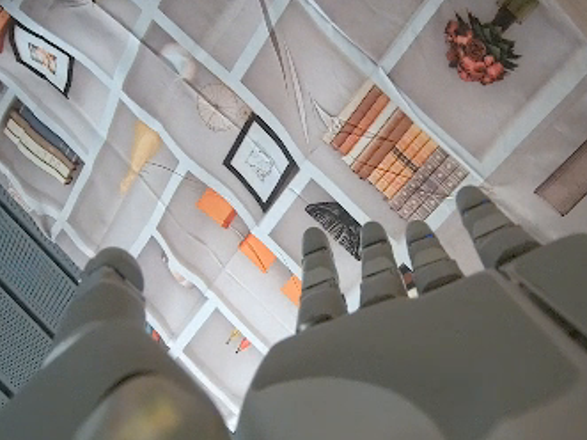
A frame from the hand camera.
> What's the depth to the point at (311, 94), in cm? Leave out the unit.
55.4
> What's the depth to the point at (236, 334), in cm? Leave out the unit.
73.1
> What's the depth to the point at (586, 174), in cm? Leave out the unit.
47.7
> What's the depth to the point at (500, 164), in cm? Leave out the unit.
50.3
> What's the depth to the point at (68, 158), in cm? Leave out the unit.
75.5
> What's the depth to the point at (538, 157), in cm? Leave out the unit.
48.7
